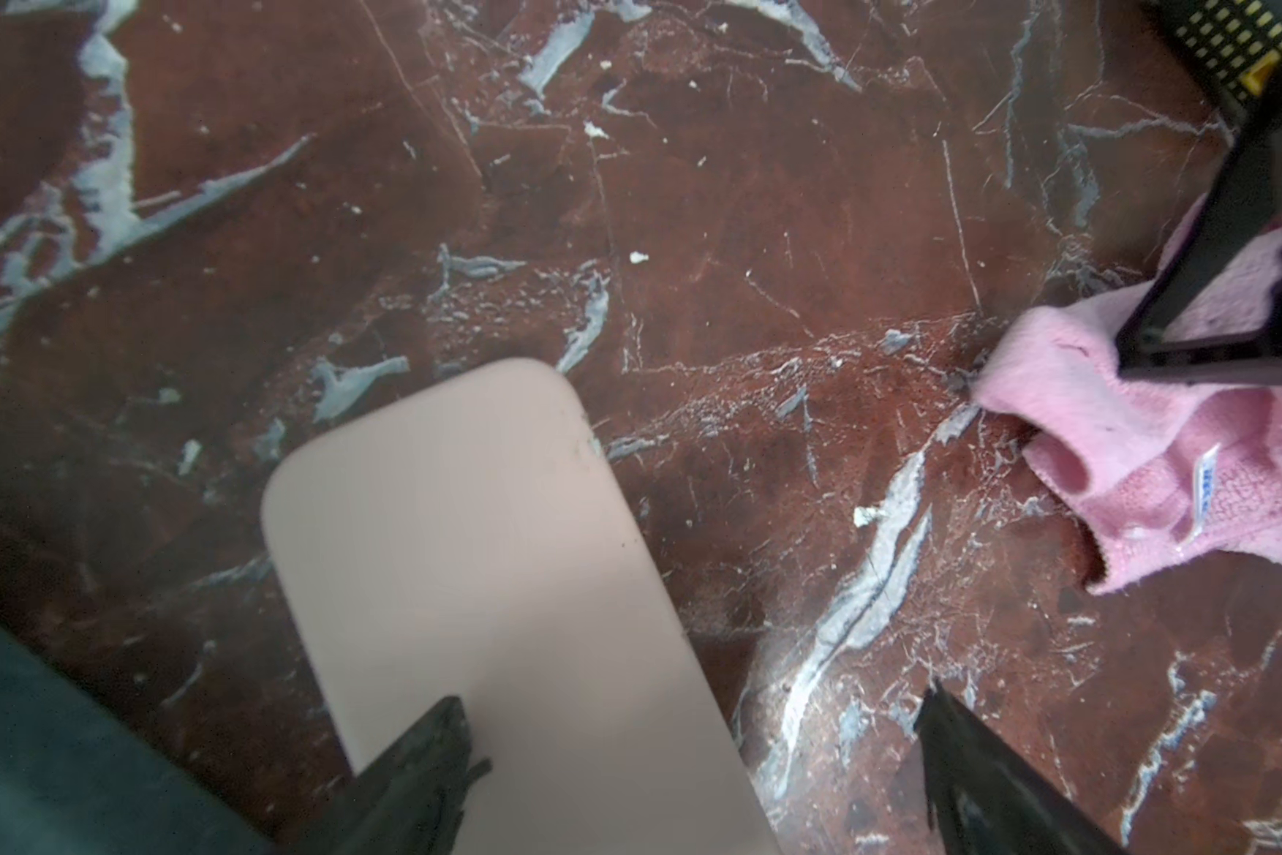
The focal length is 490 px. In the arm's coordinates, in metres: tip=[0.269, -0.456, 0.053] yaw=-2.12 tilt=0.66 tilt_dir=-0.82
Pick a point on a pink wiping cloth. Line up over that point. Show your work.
Pink wiping cloth: pixel (1137, 440)
Where the gripper would land: (683, 692)
Gap right in the image ≈ 0.136 m
Gap up in the image ≈ 0.056 m
Image right, in the arm's axes = (cos(yaw), sin(yaw)) = (cos(-2.12), sin(-2.12)) = (-0.522, -0.853)
Image up, in the arm's axes = (-sin(yaw), cos(yaw)) = (0.853, -0.522)
Move = gap right × image right + gap up × image up = 0.136 × (-0.522, -0.853) + 0.056 × (0.853, -0.522) = (-0.023, -0.145) m
New position = tip + move = (0.269, -0.456) + (-0.023, -0.145) = (0.246, -0.601) m
Length of the move = √((-0.023)² + (-0.145)²) = 0.147 m
Lined up before the move (within 0.02 m)? 0.147 ≥ 0.02, so no
